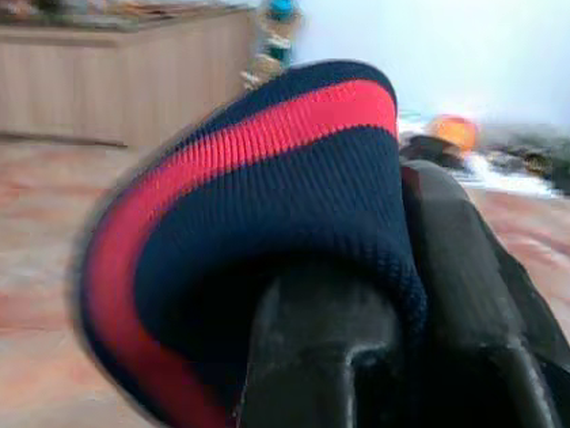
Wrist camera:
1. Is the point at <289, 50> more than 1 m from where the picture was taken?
yes
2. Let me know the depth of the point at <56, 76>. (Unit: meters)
roughly 0.840 m
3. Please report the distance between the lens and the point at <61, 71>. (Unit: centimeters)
roughly 83.5 cm
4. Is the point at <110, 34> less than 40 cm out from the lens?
no
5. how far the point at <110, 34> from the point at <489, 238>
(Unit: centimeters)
roughly 84.4 cm
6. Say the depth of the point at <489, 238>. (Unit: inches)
roughly 2.8 in
